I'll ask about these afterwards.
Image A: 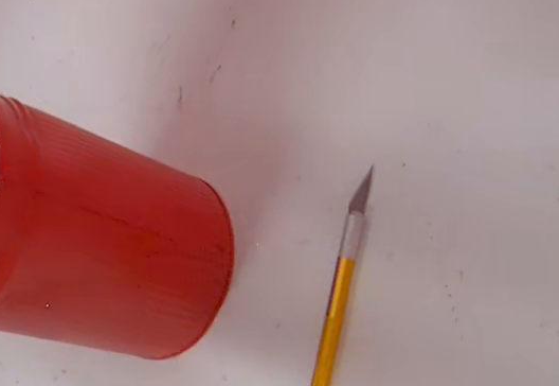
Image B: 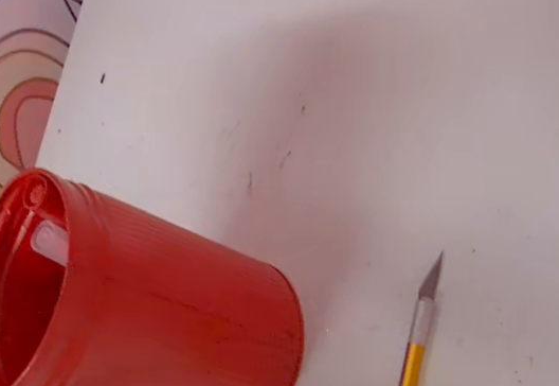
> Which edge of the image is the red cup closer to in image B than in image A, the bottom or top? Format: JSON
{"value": "bottom"}
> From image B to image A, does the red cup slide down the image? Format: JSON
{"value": "no"}
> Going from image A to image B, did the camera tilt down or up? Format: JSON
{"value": "up"}
